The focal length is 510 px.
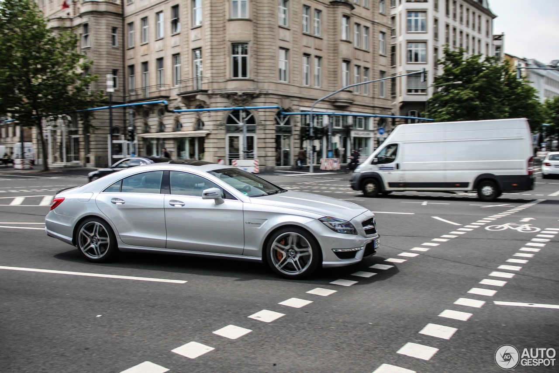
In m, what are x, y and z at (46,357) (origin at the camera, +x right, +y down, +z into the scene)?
(-1.73, 1.27, 3.80)

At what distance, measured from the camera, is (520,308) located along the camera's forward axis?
16.4ft

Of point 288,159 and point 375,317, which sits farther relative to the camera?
point 288,159

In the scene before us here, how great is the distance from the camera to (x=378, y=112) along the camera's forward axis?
49906 mm

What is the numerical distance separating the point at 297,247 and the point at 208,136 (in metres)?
32.0

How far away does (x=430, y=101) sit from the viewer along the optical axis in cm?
4744

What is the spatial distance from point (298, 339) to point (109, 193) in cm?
400

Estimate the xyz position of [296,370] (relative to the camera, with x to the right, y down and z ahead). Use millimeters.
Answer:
(120, 1279, 3570)

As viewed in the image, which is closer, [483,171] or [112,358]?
[112,358]

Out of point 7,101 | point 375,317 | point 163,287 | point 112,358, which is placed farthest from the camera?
point 7,101

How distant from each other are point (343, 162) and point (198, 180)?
3898 cm

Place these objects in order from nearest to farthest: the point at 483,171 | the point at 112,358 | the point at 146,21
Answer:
the point at 112,358
the point at 483,171
the point at 146,21

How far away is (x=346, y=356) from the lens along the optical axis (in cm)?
381

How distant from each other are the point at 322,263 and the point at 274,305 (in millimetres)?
1108

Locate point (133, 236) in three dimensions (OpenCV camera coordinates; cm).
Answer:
(-194, 66, 681)

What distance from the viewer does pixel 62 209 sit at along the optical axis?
7305 mm

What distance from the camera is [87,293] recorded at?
5559 mm

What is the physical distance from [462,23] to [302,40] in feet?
124

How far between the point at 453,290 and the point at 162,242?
363cm

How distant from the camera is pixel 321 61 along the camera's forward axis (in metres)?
42.4

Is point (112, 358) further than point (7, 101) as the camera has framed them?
No

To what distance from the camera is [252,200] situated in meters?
6.32

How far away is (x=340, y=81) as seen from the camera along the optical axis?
43844mm
